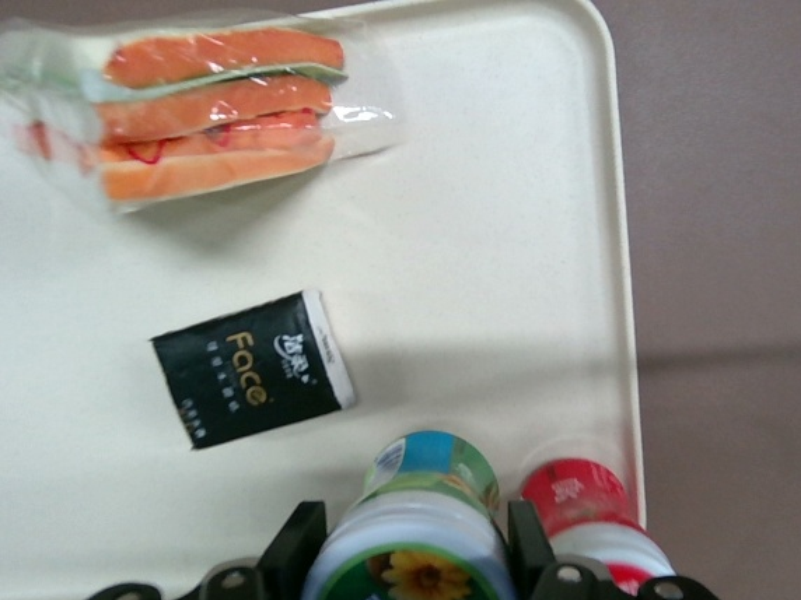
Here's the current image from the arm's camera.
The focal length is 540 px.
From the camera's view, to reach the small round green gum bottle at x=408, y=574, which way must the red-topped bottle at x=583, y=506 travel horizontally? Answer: left
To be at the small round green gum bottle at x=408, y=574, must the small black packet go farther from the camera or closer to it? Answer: closer
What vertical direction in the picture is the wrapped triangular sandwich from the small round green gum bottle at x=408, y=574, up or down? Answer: up
